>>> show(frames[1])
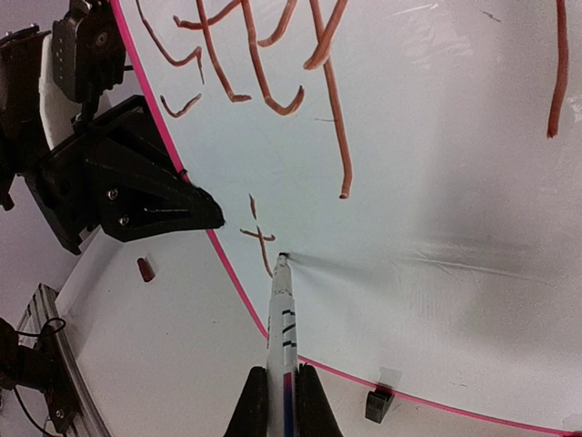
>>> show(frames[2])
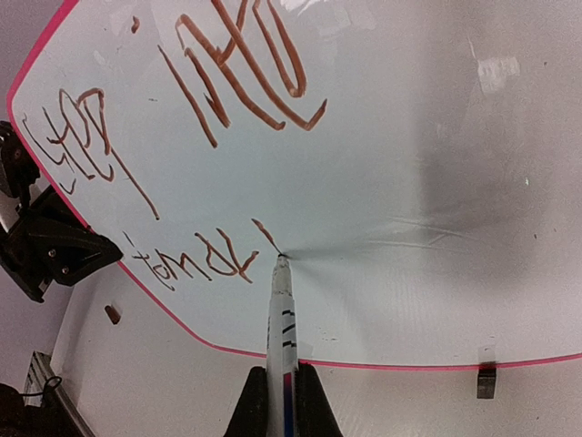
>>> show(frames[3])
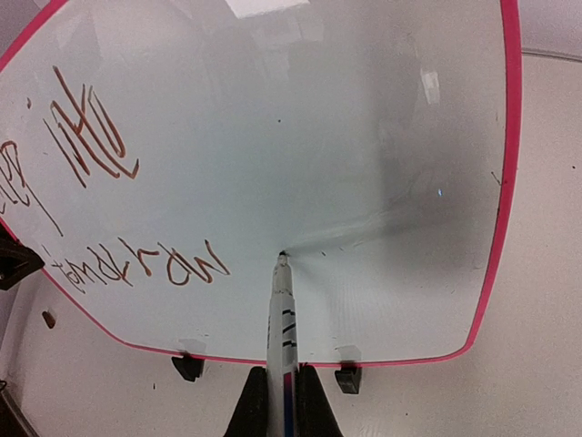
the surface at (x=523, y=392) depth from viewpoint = 17 cm
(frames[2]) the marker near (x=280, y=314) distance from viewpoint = 11 cm
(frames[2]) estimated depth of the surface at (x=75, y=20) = 9 cm
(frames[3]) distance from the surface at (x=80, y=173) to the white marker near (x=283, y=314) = 12 cm
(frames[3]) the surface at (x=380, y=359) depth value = 21 cm
